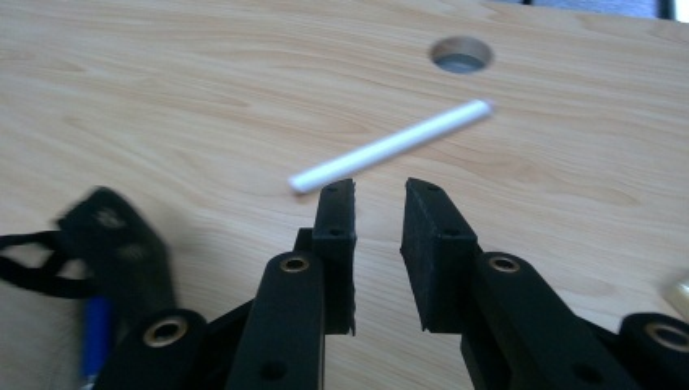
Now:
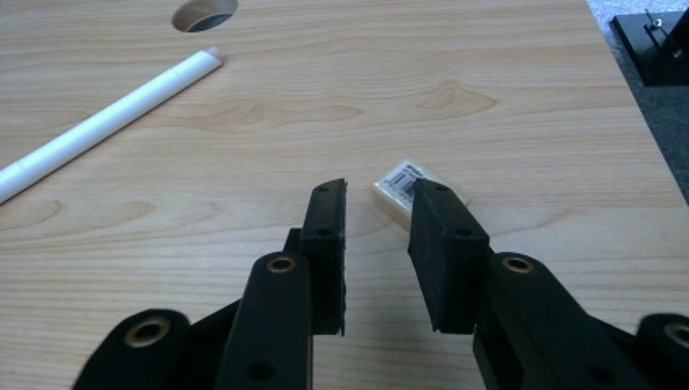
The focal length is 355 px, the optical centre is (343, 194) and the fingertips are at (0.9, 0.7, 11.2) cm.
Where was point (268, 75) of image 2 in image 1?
[536, 138]
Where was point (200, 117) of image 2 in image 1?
[474, 162]
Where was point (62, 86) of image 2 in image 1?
[336, 95]
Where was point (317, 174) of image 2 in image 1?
[599, 252]
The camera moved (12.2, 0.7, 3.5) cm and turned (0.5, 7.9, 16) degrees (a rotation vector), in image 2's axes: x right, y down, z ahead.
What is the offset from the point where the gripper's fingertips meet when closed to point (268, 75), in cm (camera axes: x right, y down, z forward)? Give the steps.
Match in image 1: (536, 138)
Lens distortion: small
Without the rotation = (536, 138) rotated by (-0.5, -7.9, -16) degrees = (456, 103)
Parallax in x = 456 - 268 = 188 px
Pixels from centre = 456 - 343 = 113 px
Depth = (focal length * move right - pixels from centre * move ahead) / parallax = (355 * 12.2 - 113 * 3.5) / 188 = (4331 - 395.5) / 188 = 3935.5 / 188 = 20.9 cm
Right of the camera = (x - centre x) * depth / focal length = (268 - 343) * 20.9 / 355 = -4.4 cm
Down from the camera = (y - centre y) * depth / focal length = (75 - 194) * 20.9 / 355 = -7.0 cm
Offset = (right, down, depth) - fingertips = (-4.4, -7.0, 20.9) - (0.9, 0.7, 11.2) = (-5.3, -7.7, 9.7) cm
Between the fingers? no
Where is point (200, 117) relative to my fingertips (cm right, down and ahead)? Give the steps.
Match in image 1: (474, 162)
Lens distortion: small
Without the rotation = (474, 162) rotated by (-0.5, -7.9, -16) degrees = (409, 139)
Parallax in x = 409 - 200 = 209 px
Pixels from centre = 409 - 343 = 66 px
Depth = (focal length * move right - pixels from centre * move ahead) / parallax = (355 * 12.2 - 66 * 3.5) / 209 = (4331 - 231) / 209 = 4100 / 209 = 19.6 cm
Right of the camera = (x - centre x) * depth / focal length = (200 - 343) * 19.6 / 355 = -7.9 cm
Down from the camera = (y - centre y) * depth / focal length = (117 - 194) * 19.6 / 355 = -4.3 cm
Offset = (right, down, depth) - fingertips = (-7.9, -4.3, 19.6) - (0.9, 0.7, 11.2) = (-8.8, -5.0, 8.4) cm
Between the fingers? no
